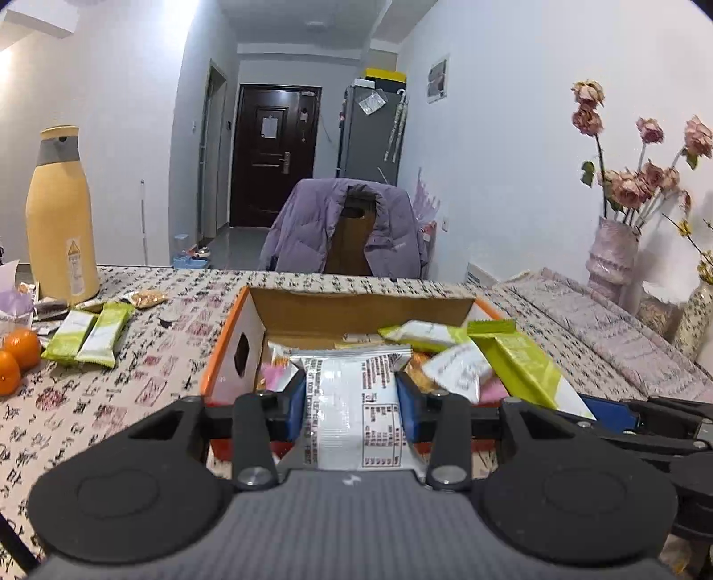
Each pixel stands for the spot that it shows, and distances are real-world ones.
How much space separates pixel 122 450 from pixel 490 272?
5.226ft

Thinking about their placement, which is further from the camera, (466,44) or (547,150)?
(466,44)

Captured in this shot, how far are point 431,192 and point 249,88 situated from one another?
11.257 ft

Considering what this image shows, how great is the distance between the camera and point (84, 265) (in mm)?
439

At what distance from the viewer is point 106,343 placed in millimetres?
329

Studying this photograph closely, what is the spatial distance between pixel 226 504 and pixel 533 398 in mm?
178

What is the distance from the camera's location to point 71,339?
0.315 meters

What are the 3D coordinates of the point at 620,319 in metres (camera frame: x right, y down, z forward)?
(0.612, 0.050, 0.581)

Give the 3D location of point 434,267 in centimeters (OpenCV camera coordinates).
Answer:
(52.9, -19.9, 213.3)

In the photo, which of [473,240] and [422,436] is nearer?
[422,436]

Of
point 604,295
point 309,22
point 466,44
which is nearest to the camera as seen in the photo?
point 604,295

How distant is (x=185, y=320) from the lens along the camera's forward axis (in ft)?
1.501

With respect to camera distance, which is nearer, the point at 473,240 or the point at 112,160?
the point at 473,240

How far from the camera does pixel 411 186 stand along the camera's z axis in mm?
2620

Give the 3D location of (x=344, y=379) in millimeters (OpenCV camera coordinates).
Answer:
(-4, 34, 137)

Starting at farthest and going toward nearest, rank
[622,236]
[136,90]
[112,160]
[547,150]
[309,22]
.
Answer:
1. [309,22]
2. [112,160]
3. [136,90]
4. [547,150]
5. [622,236]

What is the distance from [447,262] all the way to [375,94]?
1.875m

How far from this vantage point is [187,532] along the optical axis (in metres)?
0.039

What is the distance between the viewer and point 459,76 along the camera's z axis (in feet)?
5.559

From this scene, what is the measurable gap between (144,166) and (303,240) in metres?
2.014

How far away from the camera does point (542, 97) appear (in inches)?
39.26

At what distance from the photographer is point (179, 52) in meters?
1.878

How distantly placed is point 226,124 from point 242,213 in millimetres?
1342
